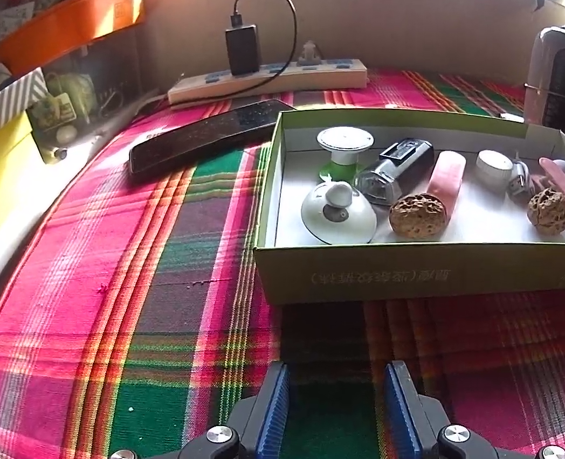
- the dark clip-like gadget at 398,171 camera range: 18.8 centimetres
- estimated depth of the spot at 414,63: 48.6 centimetres
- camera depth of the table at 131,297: 16.7 centimetres
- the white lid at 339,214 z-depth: 16.3 centimetres
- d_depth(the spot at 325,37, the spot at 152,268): 30.5 centimetres
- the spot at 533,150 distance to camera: 22.3 centimetres
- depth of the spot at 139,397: 12.2 centimetres
